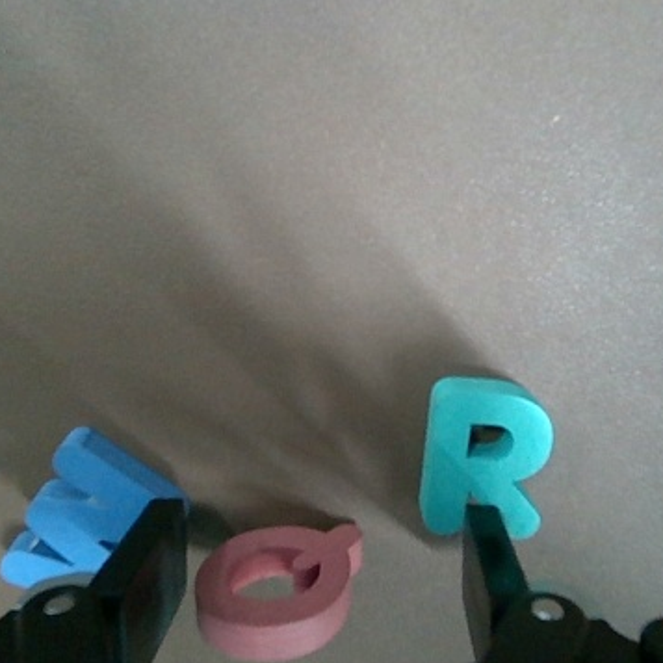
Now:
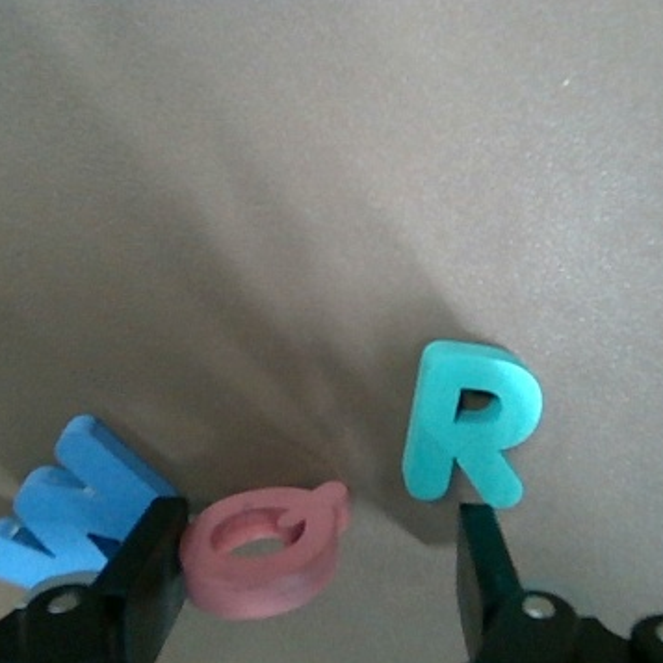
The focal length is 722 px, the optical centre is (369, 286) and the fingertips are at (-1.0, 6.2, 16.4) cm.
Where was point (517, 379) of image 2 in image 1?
[527, 413]
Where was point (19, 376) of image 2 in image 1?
[21, 393]
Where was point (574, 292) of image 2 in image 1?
[578, 322]
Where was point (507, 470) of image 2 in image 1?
[523, 501]
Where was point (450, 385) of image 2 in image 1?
[460, 421]
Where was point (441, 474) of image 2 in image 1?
[456, 507]
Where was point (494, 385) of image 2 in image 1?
[505, 419]
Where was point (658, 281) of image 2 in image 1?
[662, 306]
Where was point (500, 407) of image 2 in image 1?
[511, 441]
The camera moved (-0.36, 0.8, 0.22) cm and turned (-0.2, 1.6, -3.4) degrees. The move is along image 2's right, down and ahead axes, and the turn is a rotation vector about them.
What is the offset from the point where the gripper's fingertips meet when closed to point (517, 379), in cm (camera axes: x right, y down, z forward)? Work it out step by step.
Same point in image 1: (527, 413)
Lens distortion: small
Without the rotation = (527, 413) rotated by (0.2, -1.6, 3.4) degrees = (498, 418)
Shift in y = 418 - 379 = 39 px
Pixels from centre = 418 - 286 = 132 px
Depth = (focal length * move down - pixels from centre * move ahead) / shift = (722 * 0.8 - 132 * 0.22) / 39 = (577.6 - 29.04) / 39 = 548.56 / 39 = 14.1 cm
Right of the camera = (x - centre x) * depth / focal length = (517 - 369) * 14.1 / 722 = 2.9 cm
Down from the camera = (y - centre y) * depth / focal length = (379 - 286) * 14.1 / 722 = 1.8 cm
From the fingertips = (right, down, depth) - fingertips = (2.9, 1.8, 14.1) - (-1.0, 6.2, 16.4) = (3.9, -4.4, -2.3) cm
Would closing now pinch that exact spot? no
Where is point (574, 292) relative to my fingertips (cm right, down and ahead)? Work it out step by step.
Same point in image 1: (578, 322)
Lens distortion: small
Without the rotation = (578, 322) rotated by (0.2, -1.6, 3.4) degrees = (554, 331)
Shift in y = 331 - 292 = 39 px
Pixels from centre = 331 - 286 = 45 px
Depth = (focal length * move down - pixels from centre * move ahead) / shift = (722 * 0.8 - 45 * 0.22) / 39 = (577.6 - 9.9) / 39 = 567.7 / 39 = 14.6 cm
Right of the camera = (x - centre x) * depth / focal length = (574 - 369) * 14.6 / 722 = 4.1 cm
Down from the camera = (y - centre y) * depth / focal length = (292 - 286) * 14.6 / 722 = 0.1 cm
From the fingertips = (right, down, depth) - fingertips = (4.1, 0.1, 14.6) - (-1.0, 6.2, 16.4) = (5.1, -6.1, -1.8) cm
Would closing now pinch that exact spot? no
